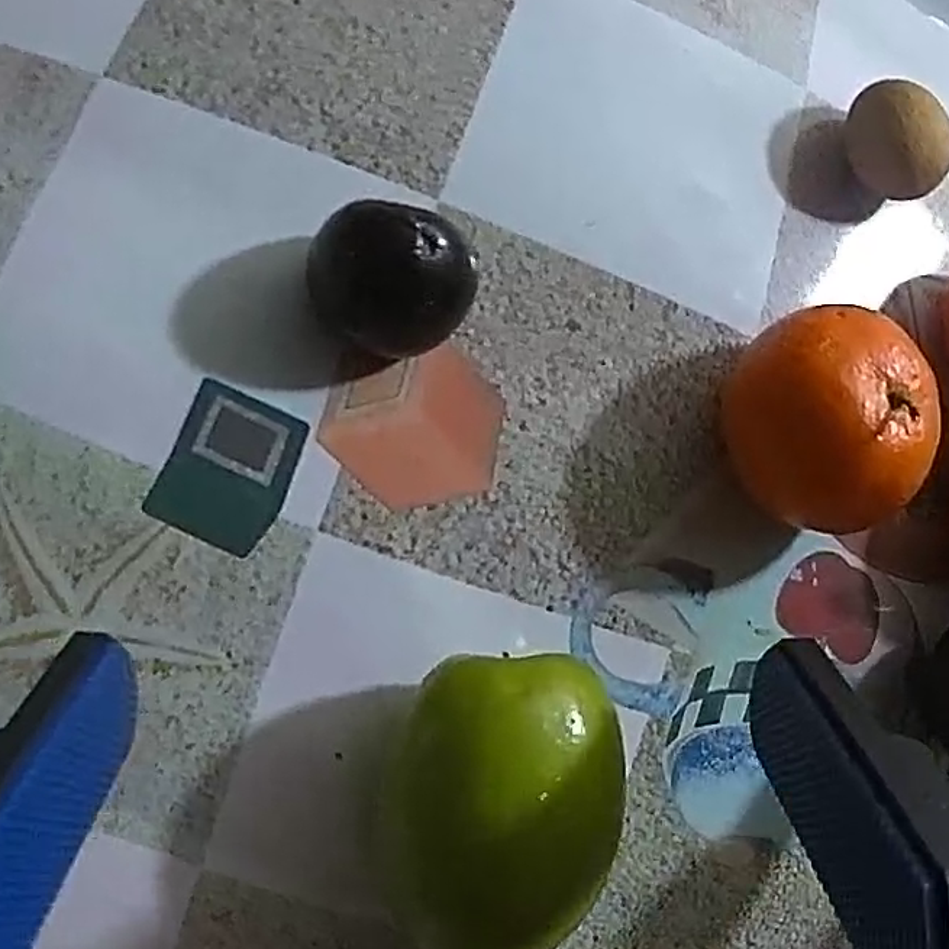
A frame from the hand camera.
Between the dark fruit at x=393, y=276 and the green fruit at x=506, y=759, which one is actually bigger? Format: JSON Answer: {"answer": "green fruit"}
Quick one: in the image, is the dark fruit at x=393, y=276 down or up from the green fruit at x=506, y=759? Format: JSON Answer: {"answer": "up"}
